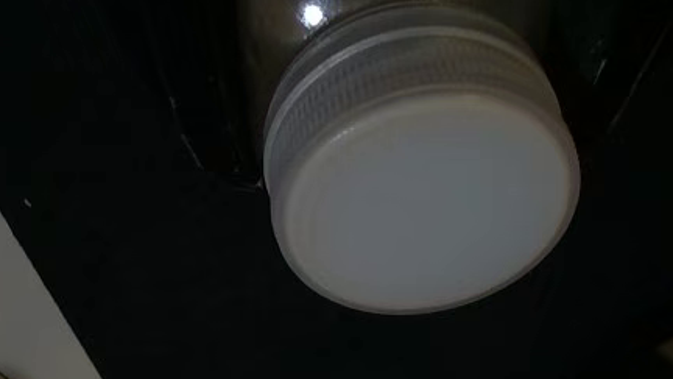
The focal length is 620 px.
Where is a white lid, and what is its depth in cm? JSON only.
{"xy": [421, 169], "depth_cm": 6.4}
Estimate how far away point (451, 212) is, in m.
0.07
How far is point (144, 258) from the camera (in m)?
0.62
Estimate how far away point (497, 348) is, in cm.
60.6
